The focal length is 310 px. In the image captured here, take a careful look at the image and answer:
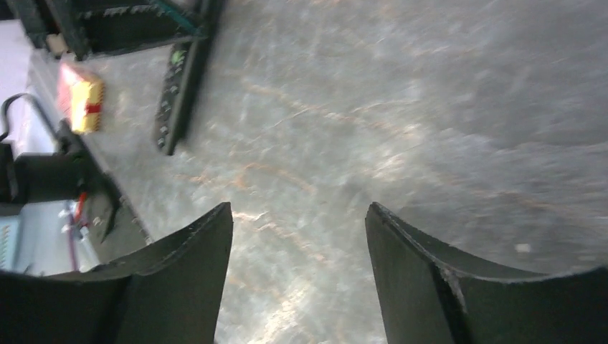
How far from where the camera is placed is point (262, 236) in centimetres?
22.7

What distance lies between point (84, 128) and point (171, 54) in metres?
0.212

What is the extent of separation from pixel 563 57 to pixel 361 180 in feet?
0.337

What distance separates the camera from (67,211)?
18.02 inches

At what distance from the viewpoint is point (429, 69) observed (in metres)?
0.153

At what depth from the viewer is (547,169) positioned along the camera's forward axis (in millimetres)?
127

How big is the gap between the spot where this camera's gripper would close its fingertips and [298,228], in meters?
0.061

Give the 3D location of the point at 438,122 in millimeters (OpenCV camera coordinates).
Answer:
(67, -25, 151)

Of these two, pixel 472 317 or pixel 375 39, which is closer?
pixel 472 317

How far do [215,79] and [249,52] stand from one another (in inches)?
1.65

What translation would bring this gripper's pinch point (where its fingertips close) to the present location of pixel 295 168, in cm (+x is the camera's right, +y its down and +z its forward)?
(-0.3, -2.0, 5.7)

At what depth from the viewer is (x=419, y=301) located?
82mm

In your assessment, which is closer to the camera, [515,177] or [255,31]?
[515,177]

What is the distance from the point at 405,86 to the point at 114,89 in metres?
0.347

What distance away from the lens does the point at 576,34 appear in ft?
0.393

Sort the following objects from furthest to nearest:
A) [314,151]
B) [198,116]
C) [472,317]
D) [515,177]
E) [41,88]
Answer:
[41,88] → [198,116] → [314,151] → [515,177] → [472,317]

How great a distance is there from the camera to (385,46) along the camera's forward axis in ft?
0.544

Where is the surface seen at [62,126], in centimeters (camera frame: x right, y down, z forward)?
(-34.4, -6.7, 44.1)

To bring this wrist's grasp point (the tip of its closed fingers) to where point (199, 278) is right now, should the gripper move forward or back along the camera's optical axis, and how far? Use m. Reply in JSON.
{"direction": "back", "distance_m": 0.049}

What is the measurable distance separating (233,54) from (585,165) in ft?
0.722

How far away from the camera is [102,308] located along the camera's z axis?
0.053m

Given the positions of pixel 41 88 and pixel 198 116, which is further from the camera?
pixel 41 88

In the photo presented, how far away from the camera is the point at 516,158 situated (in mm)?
133

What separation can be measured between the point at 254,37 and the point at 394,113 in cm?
12.2

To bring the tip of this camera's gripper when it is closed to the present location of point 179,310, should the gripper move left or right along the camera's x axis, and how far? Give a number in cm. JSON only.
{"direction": "left", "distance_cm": 3.2}

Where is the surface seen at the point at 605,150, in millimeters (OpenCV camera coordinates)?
(115, -8, 116)

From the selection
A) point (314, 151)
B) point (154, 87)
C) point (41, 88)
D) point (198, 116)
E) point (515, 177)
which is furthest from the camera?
point (41, 88)
